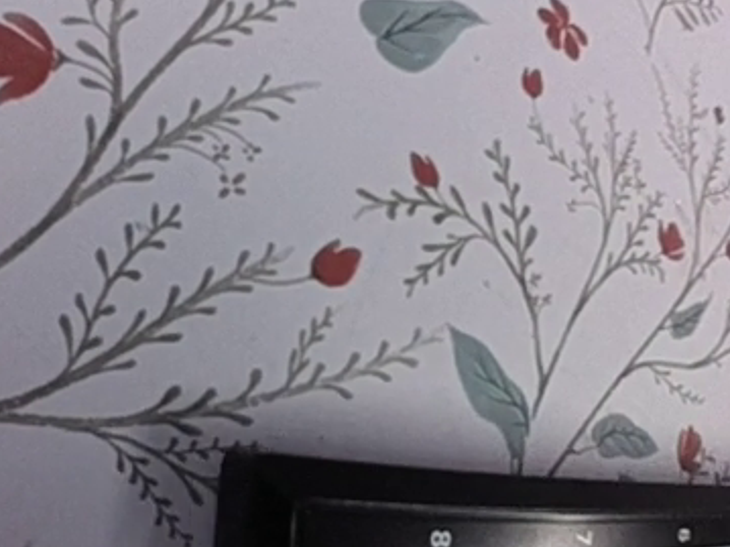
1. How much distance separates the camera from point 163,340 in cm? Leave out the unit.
10.2
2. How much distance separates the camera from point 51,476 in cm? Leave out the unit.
8.9
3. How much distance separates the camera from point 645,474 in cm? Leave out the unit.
14.7
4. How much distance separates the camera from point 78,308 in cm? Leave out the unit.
9.6
